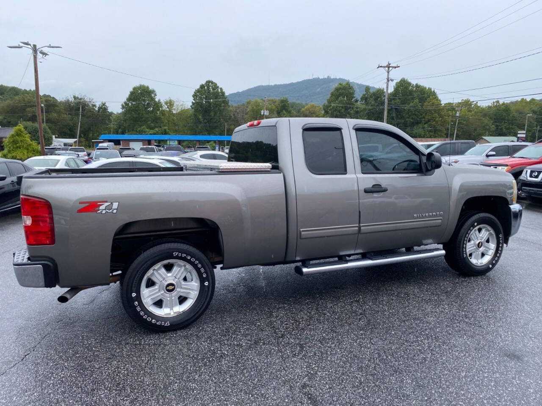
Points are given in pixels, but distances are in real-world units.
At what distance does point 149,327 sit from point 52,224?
1248mm

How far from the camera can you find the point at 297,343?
3322 millimetres

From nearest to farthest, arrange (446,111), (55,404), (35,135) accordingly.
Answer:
(55,404) → (35,135) → (446,111)

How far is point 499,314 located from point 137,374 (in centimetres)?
356

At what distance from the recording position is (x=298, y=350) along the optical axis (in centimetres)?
320

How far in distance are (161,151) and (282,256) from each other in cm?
3907

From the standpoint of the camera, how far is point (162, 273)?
3453mm

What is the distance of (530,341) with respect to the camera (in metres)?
3.33

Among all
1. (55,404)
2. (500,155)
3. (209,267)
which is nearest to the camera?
(55,404)

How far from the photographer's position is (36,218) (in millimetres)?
2986

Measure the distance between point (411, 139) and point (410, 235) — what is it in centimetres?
115

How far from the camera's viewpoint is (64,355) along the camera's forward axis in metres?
3.13

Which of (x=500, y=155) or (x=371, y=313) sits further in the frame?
(x=500, y=155)

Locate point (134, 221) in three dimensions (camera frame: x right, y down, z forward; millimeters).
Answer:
(-1214, 163, 3277)

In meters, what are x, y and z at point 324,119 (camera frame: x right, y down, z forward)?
(0.60, -0.94, 4.12)

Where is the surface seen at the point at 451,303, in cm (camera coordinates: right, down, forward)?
(202, 113, 414)

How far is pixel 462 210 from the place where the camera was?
16.2 ft

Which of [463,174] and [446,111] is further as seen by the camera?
[446,111]

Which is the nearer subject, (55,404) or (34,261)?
(55,404)

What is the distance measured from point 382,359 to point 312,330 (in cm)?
72

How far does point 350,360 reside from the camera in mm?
3062

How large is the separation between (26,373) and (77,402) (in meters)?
0.65

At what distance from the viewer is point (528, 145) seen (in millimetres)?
14312
